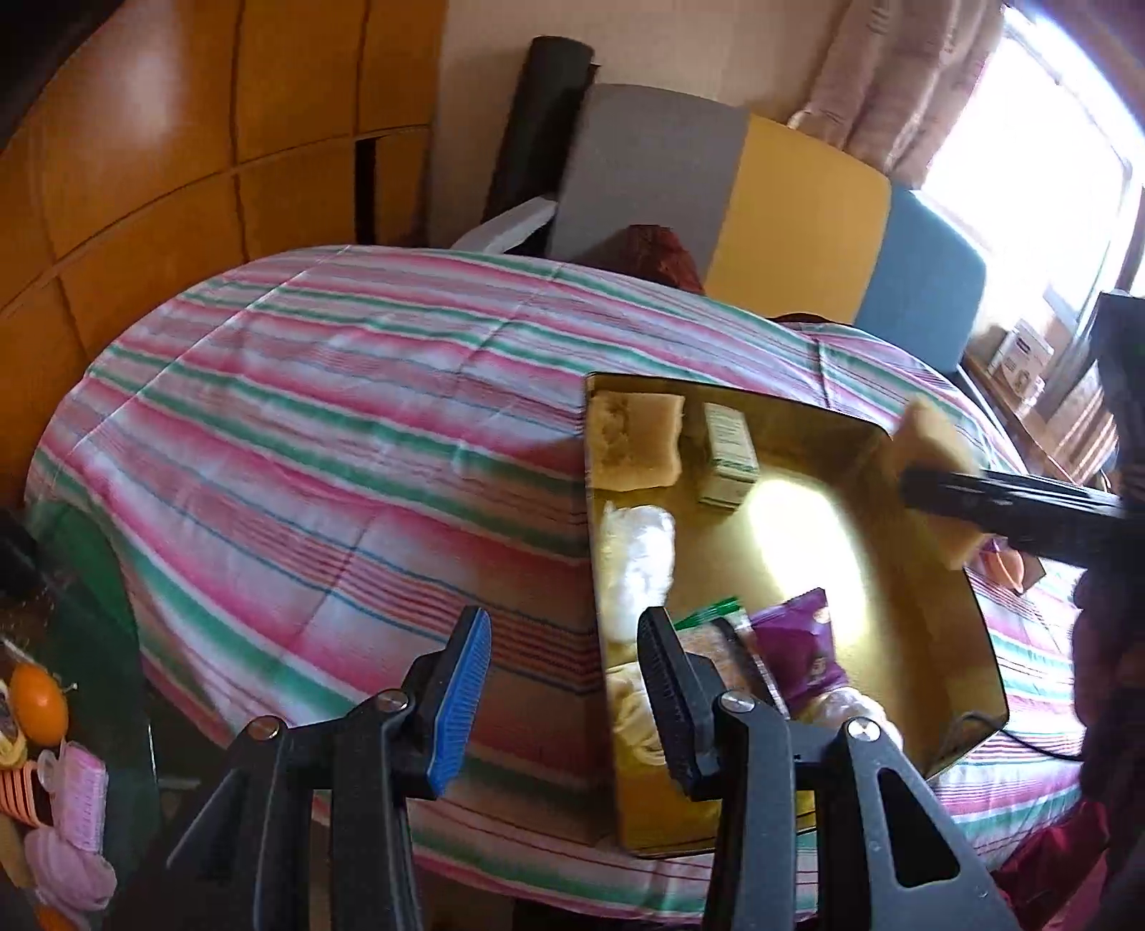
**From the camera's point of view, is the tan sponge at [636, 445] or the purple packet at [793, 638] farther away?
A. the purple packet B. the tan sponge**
B. the tan sponge

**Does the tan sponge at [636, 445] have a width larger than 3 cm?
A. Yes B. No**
A. Yes

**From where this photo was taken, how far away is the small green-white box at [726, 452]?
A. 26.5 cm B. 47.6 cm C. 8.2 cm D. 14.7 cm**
A. 26.5 cm

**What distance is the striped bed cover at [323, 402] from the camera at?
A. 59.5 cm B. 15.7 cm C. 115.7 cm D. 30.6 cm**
D. 30.6 cm

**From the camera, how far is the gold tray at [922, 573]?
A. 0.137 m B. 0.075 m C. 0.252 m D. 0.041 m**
C. 0.252 m

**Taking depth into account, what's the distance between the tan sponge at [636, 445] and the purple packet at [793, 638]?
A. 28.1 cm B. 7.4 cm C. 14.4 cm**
C. 14.4 cm

